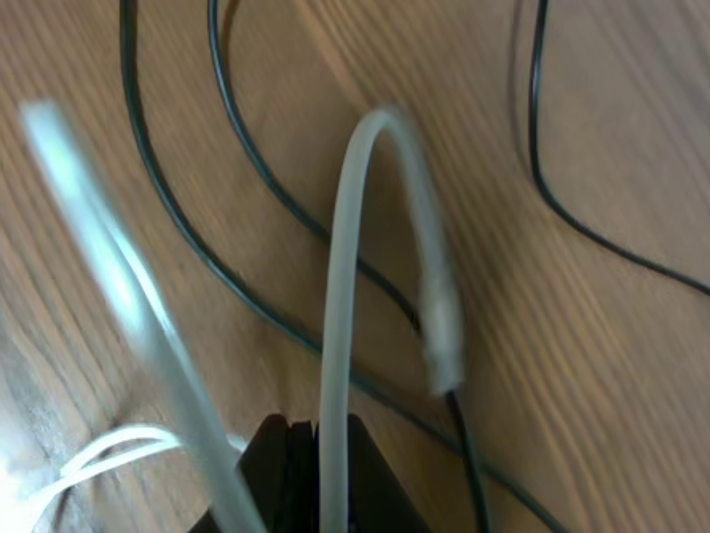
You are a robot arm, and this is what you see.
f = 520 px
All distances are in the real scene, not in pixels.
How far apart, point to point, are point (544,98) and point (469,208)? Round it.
9 centimetres.
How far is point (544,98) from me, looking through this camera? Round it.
32 centimetres.
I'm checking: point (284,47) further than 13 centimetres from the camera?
Yes.
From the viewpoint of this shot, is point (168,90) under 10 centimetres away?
No.
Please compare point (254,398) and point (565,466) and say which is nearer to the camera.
Point (254,398).
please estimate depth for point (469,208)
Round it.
29 centimetres.
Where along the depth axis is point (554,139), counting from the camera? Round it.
32 centimetres.
